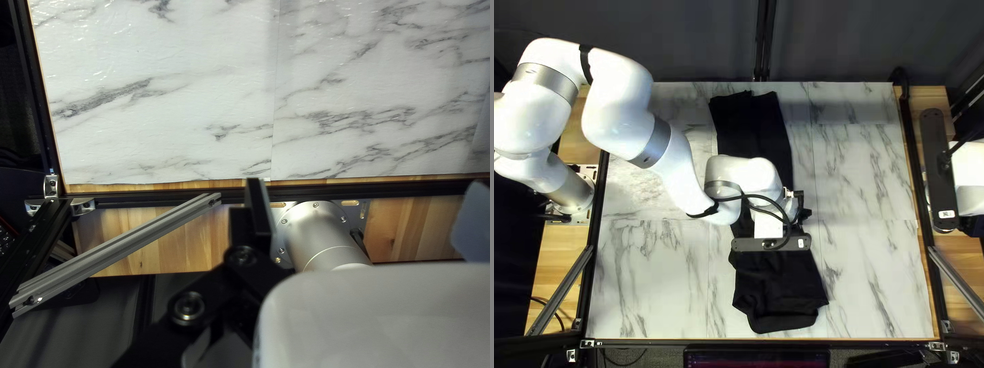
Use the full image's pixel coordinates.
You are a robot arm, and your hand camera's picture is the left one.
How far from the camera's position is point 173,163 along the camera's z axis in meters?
0.519

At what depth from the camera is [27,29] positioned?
421 mm

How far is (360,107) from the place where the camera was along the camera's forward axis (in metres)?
0.529

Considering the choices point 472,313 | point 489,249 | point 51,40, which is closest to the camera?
point 472,313

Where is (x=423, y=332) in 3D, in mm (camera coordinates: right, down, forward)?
(31, 26, 66)

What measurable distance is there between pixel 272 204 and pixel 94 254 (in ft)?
0.911

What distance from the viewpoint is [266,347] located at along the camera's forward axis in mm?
66

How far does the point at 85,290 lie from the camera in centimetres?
80.9

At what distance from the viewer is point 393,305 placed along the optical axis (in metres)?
0.071

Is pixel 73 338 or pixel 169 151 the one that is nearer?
pixel 169 151

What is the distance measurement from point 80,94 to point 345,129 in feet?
1.226

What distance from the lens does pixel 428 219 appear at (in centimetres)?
62.8

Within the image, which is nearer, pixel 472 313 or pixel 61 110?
pixel 472 313

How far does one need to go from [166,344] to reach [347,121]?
0.497 m

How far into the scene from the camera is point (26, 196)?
699mm

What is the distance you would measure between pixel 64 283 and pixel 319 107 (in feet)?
1.296

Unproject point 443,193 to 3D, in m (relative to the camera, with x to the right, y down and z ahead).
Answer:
(0.314, 0.016, 0.602)
